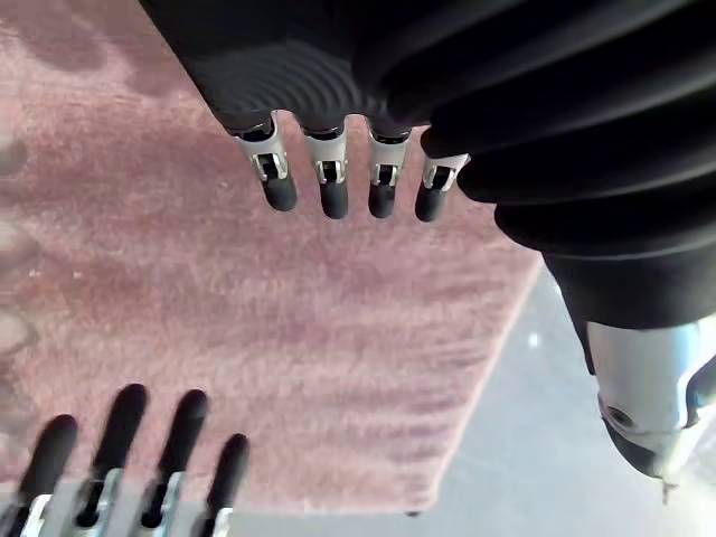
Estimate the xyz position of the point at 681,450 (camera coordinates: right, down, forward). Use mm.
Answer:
(93, 51, 100)

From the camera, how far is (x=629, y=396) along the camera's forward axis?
0.311 feet

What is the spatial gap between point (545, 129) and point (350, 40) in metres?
0.037

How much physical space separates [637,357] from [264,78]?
0.369 ft

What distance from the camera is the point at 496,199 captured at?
0.073 m

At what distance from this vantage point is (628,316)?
79mm

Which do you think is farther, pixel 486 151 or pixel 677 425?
pixel 677 425

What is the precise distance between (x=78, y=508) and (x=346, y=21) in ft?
0.651

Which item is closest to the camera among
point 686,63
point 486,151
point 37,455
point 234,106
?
point 686,63

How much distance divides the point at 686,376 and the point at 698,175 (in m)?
0.058

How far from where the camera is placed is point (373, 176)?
0.600 feet

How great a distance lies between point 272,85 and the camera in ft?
0.258

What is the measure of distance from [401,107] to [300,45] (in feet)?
0.075

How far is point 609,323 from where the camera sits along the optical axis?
8.4 cm

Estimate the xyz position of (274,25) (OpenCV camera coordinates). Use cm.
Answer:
(-1.7, -4.6, 6.2)

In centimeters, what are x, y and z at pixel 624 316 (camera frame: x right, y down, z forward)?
(6.0, 0.9, 7.9)

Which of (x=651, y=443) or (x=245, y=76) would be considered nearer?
(x=245, y=76)

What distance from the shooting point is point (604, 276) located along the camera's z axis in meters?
0.075

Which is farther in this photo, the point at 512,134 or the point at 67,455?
the point at 67,455

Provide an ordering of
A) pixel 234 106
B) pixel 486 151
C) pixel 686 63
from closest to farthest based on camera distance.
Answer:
pixel 686 63, pixel 486 151, pixel 234 106

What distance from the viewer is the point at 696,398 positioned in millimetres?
94

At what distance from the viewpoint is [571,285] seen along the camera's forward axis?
84 millimetres
